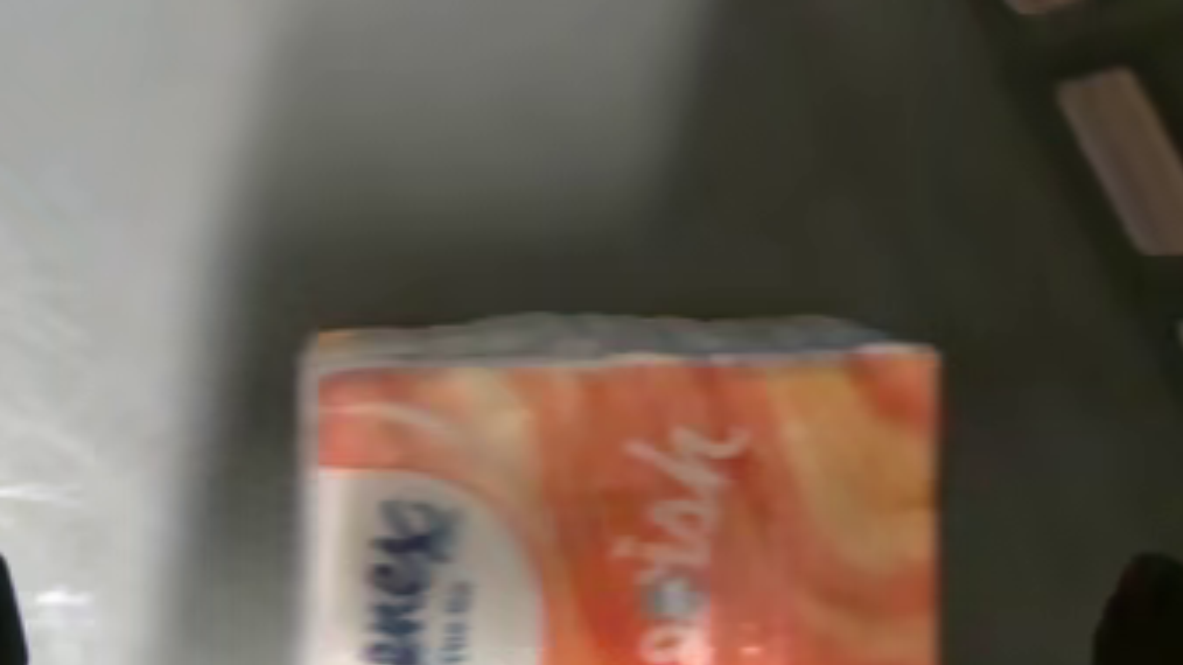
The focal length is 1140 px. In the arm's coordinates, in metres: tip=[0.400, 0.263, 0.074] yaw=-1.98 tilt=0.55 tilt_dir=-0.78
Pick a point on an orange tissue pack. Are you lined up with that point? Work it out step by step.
Orange tissue pack: pixel (617, 582)
Going straight down, the gripper lands at: (492, 550)
Offset right in the picture ≈ 0.014 m
Offset up in the picture ≈ -0.004 m
Picture right, in the arm's axes = (cos(yaw), sin(yaw)) = (cos(-1.98), sin(-1.98)) = (-0.398, -0.917)
Picture up, in the arm's axes = (-sin(yaw), cos(yaw)) = (0.917, -0.398)
Move = offset right * picture right + offset up * picture up = 0.014 * (-0.398, -0.917) + (-0.004) * (0.917, -0.398) = (-0.009, -0.011) m
Target = tip + move = (0.400, 0.263) + (-0.009, -0.011) = (0.391, 0.252) m
Distance to move = sqrt((-0.009)^2 + (-0.011)^2) = 0.014 m
Lined up (within 0.02 m)? 0.014 < 0.02, so yes
